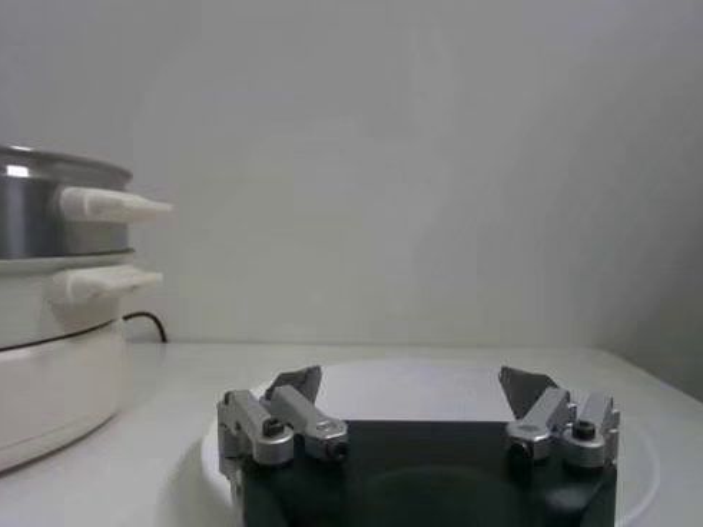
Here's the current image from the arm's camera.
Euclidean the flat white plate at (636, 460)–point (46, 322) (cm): 41.3
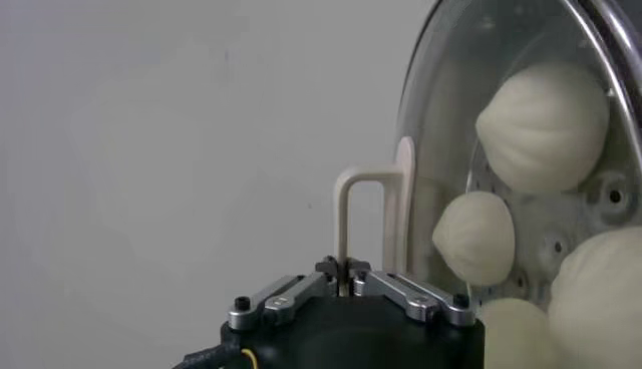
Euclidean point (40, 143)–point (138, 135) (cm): 16.0
